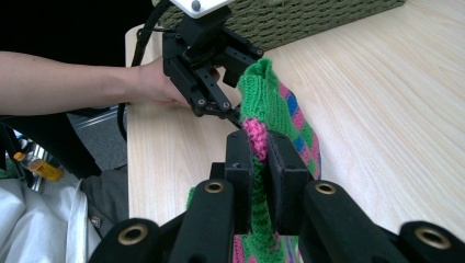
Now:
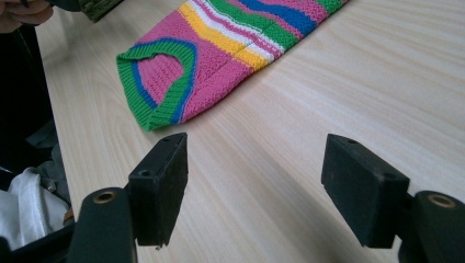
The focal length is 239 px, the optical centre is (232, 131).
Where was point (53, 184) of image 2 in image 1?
[98, 220]
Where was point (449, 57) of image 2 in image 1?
out of view
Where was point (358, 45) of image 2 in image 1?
out of view
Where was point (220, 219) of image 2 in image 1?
out of view
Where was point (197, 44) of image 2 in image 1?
hidden
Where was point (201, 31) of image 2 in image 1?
hidden
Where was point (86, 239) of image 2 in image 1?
on the gripper
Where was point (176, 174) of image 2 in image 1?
on the gripper
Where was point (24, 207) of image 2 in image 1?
[70, 244]
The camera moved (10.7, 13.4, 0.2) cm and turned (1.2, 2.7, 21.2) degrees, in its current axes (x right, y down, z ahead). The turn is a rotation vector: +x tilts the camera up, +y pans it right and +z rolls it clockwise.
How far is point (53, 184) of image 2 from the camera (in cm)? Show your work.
Same point in image 1: (98, 220)
Lens distortion: small
Without the rotation = (98, 220) rotated by (-1.2, -2.7, -21.2) degrees = (126, 274)
Parallax in y = 274 - 184 = 90 px
Pixels from centre = 274 - 131 = 143 px
Depth = (focal length × move down - pixels from centre × move ahead) / parallax = (239 × 13.4 - 143 × 0.2) / 90 = (3202.6 - 28.6) / 90 = 3174 / 90 = 35.3 cm
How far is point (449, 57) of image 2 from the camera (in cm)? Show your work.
Same point in image 1: out of view, so can't triangulate
Depth by eye ≈ 14.2 cm
